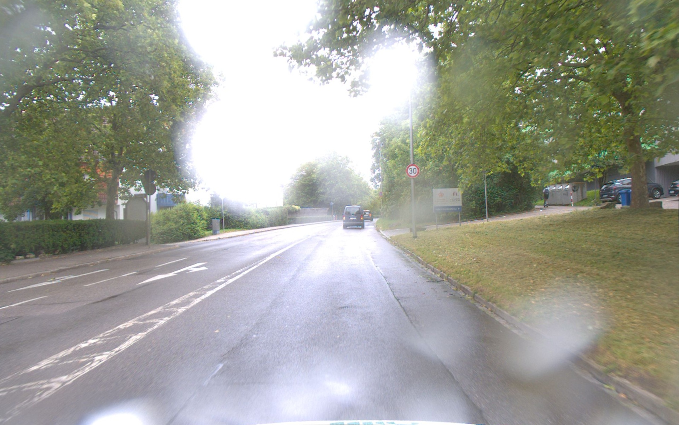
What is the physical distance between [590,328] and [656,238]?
9.30 meters

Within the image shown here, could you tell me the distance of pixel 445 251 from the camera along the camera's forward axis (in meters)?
16.8

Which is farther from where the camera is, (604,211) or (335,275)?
(604,211)

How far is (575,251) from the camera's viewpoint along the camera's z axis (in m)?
13.9

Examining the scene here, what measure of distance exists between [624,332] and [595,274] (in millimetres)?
4361

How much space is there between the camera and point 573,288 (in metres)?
8.79

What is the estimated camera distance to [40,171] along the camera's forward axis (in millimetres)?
18264

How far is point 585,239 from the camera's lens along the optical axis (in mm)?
15786

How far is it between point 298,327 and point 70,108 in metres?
23.9

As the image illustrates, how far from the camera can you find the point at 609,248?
13600mm

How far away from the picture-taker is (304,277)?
1338cm

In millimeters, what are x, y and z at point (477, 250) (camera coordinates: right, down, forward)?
(3867, 1160, 16694)

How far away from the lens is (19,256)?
2014 centimetres

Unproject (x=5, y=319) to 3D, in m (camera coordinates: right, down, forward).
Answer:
(-5.40, 1.67, 9.07)

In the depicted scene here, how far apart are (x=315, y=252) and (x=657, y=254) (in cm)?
1182

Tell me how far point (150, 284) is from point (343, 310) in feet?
19.3

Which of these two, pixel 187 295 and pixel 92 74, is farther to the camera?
pixel 92 74

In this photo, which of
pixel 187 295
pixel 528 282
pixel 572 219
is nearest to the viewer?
pixel 528 282

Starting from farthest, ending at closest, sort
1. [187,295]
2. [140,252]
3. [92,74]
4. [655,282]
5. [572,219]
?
[140,252], [572,219], [92,74], [187,295], [655,282]

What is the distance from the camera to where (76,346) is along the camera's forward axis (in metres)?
6.68

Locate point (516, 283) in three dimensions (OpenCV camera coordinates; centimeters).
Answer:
(297, 124, 990)

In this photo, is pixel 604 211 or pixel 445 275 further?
pixel 604 211

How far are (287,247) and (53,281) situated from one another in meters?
9.78
